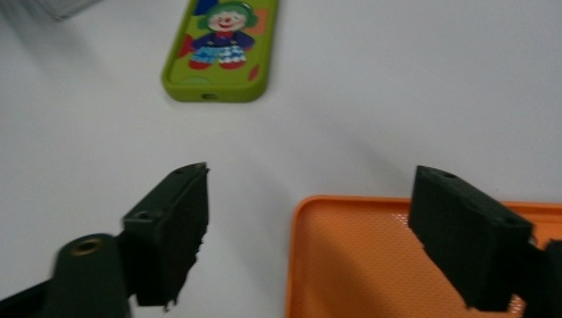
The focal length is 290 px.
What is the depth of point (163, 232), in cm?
6.5
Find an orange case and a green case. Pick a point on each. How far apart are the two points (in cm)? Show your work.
Orange case: pixel (363, 273), depth ≈ 14.2 cm
Green case: pixel (218, 62), depth ≈ 20.5 cm
Difference across the image ≈ 15.2 cm
Depth difference = 20.5 - 14.2 = 6.3 cm
Total distance = √(difference across the image² + depth difference²) = √(15.2² + 6.3²) = 16.5 cm
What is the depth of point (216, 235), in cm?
16.1
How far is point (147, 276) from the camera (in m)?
0.065
